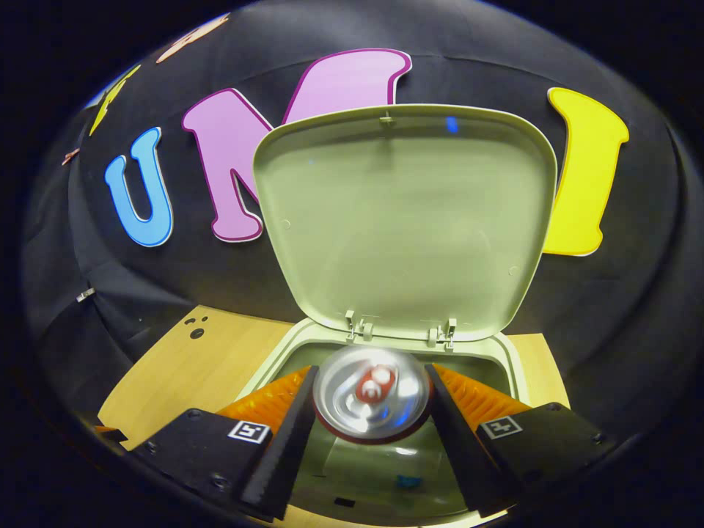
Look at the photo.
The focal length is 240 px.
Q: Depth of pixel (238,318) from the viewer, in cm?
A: It's roughly 67.4 centimetres from the lens.
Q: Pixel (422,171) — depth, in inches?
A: Approximately 4.5 inches.
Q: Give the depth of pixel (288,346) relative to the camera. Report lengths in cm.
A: Depth: 18.3 centimetres.
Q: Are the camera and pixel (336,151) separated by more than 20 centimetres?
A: No
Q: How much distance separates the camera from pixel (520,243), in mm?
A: 119 millimetres from the camera.
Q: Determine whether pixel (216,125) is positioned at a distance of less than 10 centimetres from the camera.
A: No
